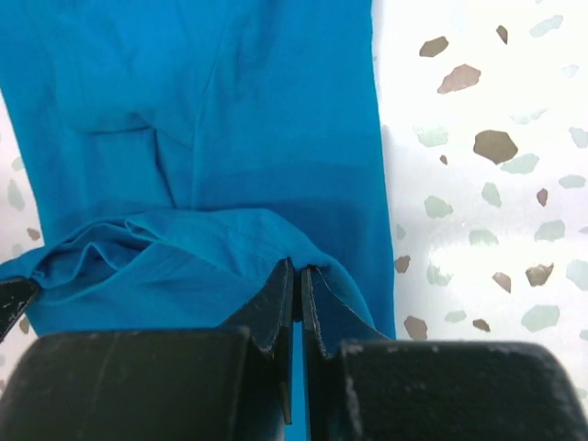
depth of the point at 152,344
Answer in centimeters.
3.3 cm
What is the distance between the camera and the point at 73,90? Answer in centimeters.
20.5 cm
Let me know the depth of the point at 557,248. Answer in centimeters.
18.6 cm
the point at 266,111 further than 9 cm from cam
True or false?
True
